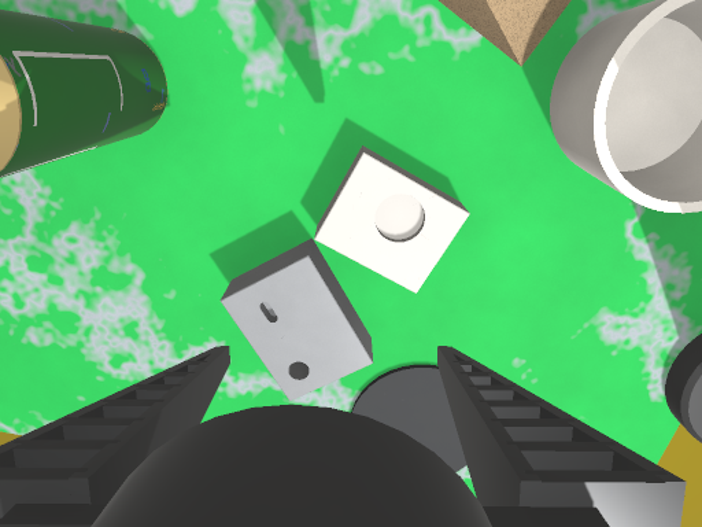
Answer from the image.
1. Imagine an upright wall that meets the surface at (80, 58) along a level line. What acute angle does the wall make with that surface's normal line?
90 degrees
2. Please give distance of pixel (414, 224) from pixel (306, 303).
7.3 centimeters
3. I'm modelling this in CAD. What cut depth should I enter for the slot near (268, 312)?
0.8 centimeters
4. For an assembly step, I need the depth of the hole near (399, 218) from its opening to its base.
0.5 centimeters
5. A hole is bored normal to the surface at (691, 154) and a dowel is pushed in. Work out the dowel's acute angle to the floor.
4 degrees
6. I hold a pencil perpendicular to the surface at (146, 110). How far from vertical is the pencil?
90 degrees
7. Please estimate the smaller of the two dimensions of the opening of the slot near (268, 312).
0.6 centimeters
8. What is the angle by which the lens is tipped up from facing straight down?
21 degrees
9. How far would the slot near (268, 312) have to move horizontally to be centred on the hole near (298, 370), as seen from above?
4.1 centimeters
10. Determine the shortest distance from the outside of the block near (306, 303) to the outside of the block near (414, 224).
0.8 centimeters
